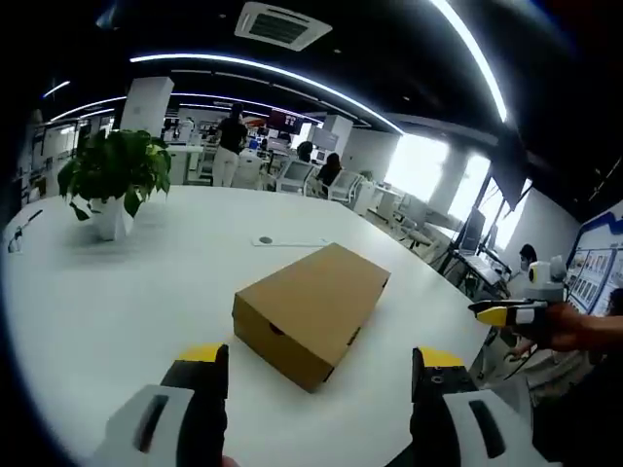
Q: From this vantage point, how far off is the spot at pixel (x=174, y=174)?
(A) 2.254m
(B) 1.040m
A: A
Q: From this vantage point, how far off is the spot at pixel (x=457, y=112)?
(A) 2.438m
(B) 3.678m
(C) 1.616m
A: A
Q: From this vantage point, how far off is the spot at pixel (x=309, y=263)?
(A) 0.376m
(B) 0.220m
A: A
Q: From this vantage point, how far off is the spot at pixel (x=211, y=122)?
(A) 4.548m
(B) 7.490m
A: A
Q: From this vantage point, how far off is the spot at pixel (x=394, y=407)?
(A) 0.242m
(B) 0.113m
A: A
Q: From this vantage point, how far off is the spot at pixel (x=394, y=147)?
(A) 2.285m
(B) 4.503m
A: B
